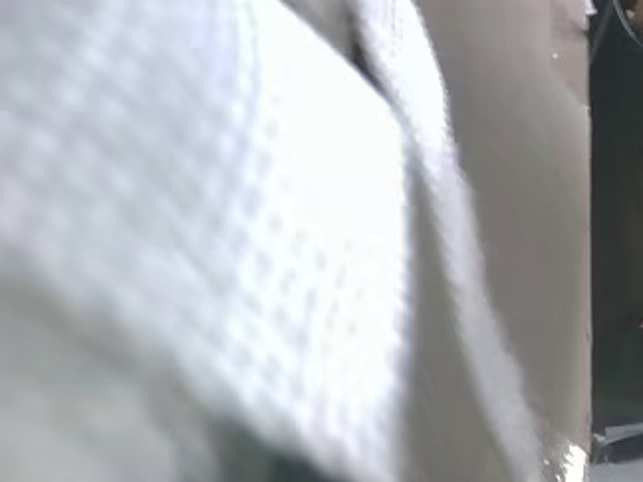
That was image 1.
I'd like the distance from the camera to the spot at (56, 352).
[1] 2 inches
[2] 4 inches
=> 2
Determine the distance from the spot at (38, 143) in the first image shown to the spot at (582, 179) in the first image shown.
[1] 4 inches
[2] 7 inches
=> 2
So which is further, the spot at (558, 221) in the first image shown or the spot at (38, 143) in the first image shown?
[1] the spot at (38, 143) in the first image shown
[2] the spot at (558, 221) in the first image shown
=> 2
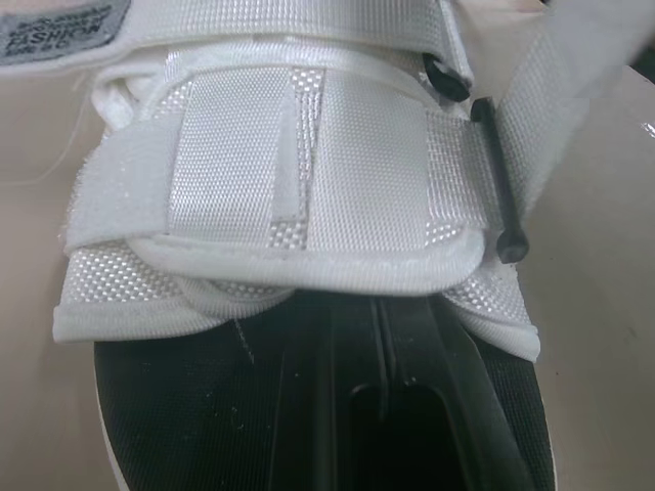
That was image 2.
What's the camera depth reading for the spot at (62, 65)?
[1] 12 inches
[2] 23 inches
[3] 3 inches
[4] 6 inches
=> 3
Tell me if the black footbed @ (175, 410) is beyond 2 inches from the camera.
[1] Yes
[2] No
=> 1
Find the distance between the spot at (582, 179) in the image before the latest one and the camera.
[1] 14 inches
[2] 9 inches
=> 2
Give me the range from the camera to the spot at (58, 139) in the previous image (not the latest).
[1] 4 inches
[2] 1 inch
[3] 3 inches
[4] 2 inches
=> 1
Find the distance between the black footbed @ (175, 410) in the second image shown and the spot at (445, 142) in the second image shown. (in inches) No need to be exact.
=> 3 inches
